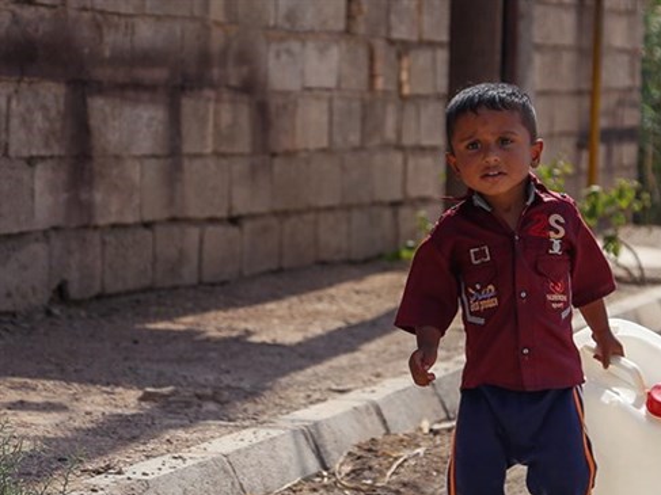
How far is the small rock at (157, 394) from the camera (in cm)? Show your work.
Edge pixels: (139, 395), (176, 392)
Real span: about 13.4 cm
Apparent span = sqrt((176 - 139)^2 + (395 - 392)^2) = 37 px
Focal length: about 1890 px
Depth = focal length * real span / apparent span = 1890 * 13.4 / 37 = 684.5 cm
